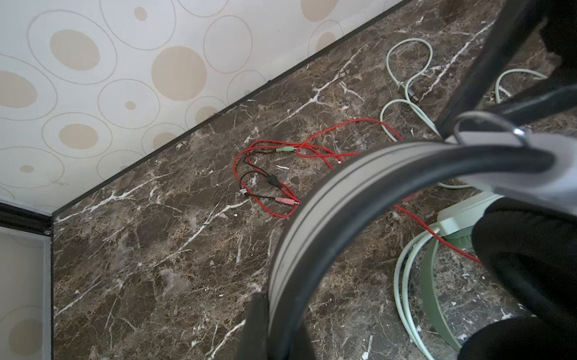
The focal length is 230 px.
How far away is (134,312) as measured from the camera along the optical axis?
0.357 m

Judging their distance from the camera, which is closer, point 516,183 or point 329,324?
point 516,183

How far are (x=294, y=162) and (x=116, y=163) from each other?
0.406 metres

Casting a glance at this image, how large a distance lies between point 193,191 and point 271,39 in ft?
1.133

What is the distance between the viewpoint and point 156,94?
1.427 ft

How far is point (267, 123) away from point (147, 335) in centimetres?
40.3

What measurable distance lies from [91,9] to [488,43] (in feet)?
1.488

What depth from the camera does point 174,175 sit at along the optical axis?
1.488ft

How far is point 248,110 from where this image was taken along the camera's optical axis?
19.43 inches

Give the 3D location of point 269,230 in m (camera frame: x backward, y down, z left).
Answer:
(-0.380, 0.079, 0.033)

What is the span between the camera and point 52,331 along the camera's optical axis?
363 mm

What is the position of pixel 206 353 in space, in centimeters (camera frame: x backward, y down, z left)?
(-32.1, 23.3, 11.8)

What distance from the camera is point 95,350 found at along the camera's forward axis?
0.342 m

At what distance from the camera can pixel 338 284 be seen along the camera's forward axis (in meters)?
0.335

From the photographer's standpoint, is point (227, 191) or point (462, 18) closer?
point (227, 191)

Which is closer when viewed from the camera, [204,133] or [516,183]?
[516,183]

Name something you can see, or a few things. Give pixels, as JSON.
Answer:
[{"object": "red cable", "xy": [336, 126]}]

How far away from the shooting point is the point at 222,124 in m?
0.489
